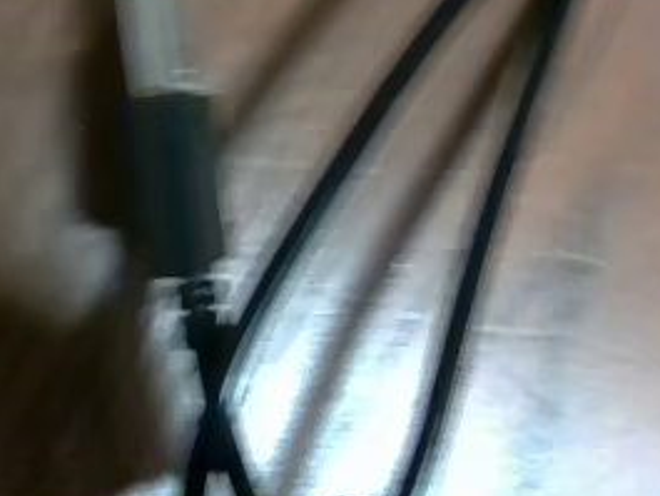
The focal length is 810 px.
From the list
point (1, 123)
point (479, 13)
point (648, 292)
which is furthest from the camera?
point (648, 292)

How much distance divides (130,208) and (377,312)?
43mm

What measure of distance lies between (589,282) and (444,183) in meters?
0.036

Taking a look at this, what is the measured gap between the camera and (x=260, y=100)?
11.1 centimetres

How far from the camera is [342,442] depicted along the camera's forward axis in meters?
0.127

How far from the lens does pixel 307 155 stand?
11.6 centimetres

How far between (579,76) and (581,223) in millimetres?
24

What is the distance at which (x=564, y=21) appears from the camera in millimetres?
136

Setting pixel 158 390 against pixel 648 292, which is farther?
pixel 648 292

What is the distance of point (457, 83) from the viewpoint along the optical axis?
0.418ft

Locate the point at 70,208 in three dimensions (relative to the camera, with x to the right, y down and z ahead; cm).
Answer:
(-3.3, -0.5, 9.9)

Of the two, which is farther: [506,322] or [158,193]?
[506,322]

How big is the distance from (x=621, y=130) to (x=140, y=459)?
0.095 metres

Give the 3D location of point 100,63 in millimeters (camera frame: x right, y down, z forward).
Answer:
(-29, -23, 98)

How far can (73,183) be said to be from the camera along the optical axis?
0.098 meters

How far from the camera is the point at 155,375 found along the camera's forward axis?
0.108 meters

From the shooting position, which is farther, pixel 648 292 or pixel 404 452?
pixel 648 292

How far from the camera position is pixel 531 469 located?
0.148 metres

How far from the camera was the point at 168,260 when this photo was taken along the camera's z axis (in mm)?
99

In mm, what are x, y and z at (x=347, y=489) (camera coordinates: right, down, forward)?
(2, 38, 128)

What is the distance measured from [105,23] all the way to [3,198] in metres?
0.025

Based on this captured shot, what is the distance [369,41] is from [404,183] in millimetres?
21

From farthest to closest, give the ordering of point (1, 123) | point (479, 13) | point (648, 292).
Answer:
point (648, 292)
point (479, 13)
point (1, 123)
